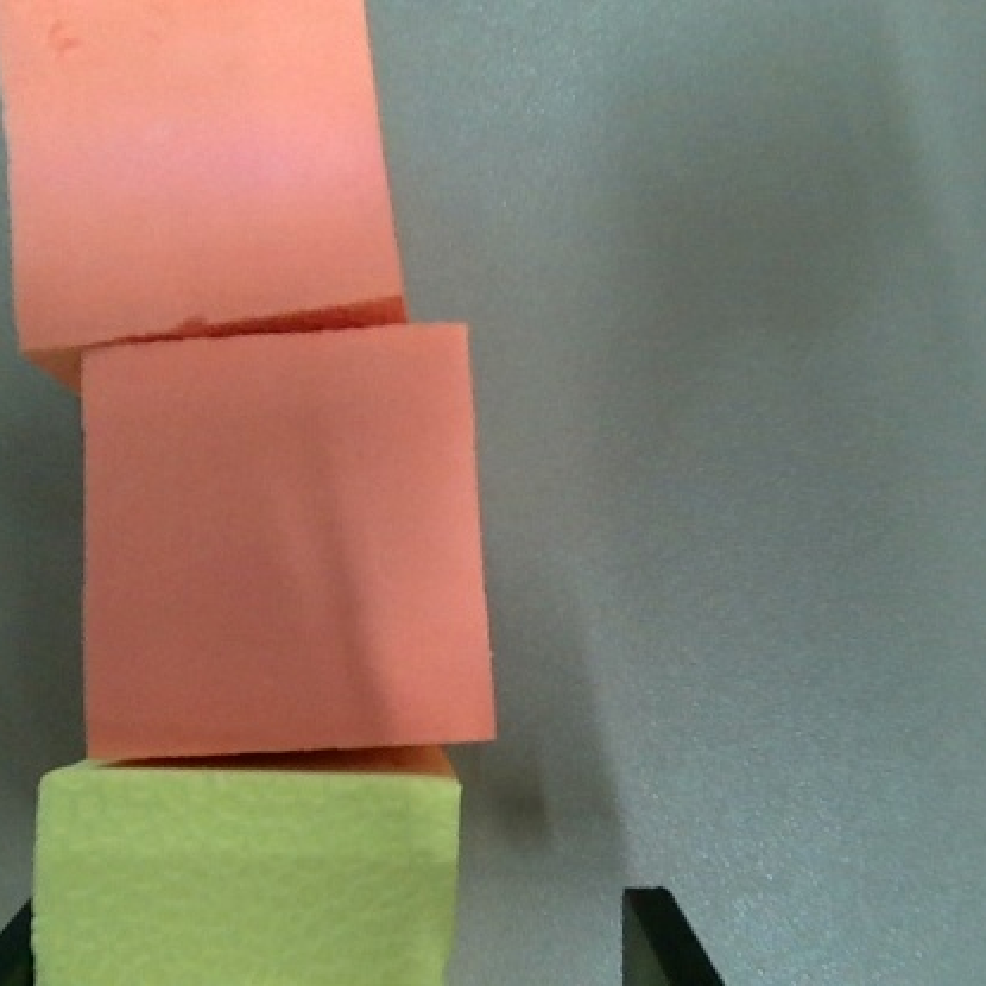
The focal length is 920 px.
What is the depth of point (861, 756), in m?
0.181
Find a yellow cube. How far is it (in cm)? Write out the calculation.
Position in the image: (245, 951)
Edges: (31, 952), (447, 956)
Size in pixels = √((447 - 31)² + (956 - 952)²) = 416 px
True size ≈ 5.6 cm
Distance = focal length × true size / size in pixels = 920 × 5.6 / 416 = 12.4 cm
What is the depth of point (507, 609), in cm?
18.8
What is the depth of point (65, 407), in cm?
19.6
